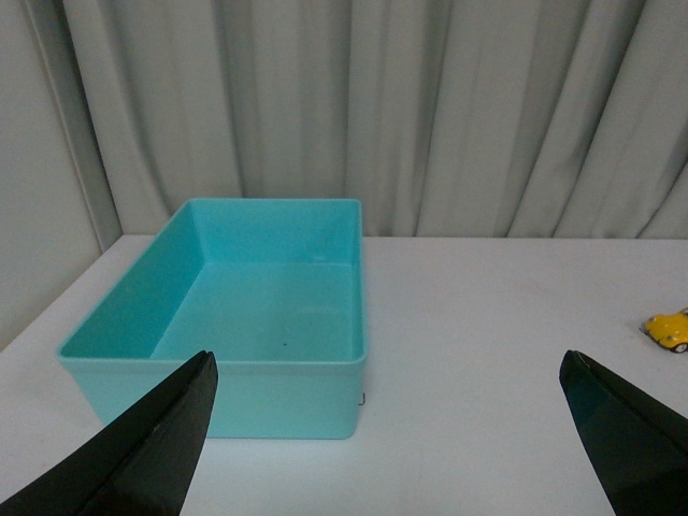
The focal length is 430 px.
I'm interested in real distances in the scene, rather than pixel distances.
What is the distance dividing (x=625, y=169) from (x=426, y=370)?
0.412 metres

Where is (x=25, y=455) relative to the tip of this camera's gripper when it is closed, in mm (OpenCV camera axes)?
(-276, 139, 256)

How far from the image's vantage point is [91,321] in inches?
14.55

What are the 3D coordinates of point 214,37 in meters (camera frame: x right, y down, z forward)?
(-0.150, -0.264, 0.494)

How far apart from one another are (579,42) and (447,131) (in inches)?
7.04

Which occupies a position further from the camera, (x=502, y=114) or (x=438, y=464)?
(x=502, y=114)

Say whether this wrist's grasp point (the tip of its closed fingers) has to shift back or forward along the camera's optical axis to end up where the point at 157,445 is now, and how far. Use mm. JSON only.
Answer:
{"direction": "back", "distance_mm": 27}

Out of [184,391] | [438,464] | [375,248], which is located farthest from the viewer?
[375,248]

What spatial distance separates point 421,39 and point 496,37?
0.305ft

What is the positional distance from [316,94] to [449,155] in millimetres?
197

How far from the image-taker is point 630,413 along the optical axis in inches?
3.11

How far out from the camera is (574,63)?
51.8 cm

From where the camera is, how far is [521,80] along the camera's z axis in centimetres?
53.8

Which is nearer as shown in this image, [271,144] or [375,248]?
[271,144]

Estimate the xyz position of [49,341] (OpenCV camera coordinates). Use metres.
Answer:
(-0.338, 0.089, 0.490)

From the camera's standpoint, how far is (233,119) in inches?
22.38

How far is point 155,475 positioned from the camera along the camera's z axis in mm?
74

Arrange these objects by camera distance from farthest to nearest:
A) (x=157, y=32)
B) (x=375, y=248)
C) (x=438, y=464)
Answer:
1. (x=375, y=248)
2. (x=157, y=32)
3. (x=438, y=464)

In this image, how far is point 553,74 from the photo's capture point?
0.548 metres

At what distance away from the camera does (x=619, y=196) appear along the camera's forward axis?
61.0 cm

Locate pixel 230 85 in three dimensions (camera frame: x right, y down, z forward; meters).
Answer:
(-0.144, -0.228, 0.545)

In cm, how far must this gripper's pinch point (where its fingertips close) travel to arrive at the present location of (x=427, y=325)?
43.4

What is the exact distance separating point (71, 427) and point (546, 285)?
591 mm

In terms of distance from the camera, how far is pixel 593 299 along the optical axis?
0.578 metres

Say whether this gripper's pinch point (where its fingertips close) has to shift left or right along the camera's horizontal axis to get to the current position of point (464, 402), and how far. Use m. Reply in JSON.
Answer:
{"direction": "right", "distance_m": 0.110}

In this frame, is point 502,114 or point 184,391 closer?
point 184,391

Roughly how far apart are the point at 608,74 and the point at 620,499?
612mm
